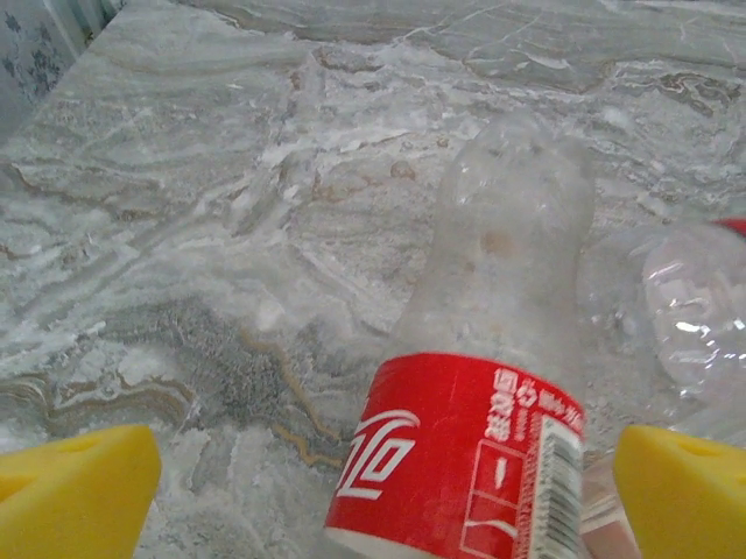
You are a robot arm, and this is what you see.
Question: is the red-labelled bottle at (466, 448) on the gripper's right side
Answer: yes

